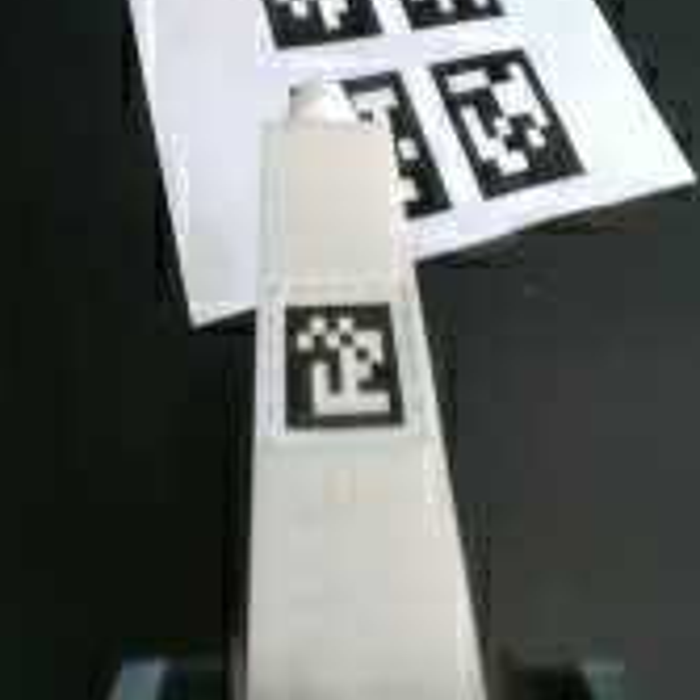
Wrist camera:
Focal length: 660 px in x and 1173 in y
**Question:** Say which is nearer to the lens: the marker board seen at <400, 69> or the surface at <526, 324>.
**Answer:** Pretty sure it's the surface at <526, 324>.

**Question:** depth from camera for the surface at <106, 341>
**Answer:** 0.19 m.

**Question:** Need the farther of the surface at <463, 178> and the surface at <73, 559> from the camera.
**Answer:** The surface at <463, 178>, I'd say.

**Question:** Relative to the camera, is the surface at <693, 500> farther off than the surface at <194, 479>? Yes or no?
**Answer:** Yes

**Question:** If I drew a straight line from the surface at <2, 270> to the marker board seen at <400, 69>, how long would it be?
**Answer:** Somewhere around 0.15 m.

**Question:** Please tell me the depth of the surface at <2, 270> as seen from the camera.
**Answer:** About 0.19 m from the camera.

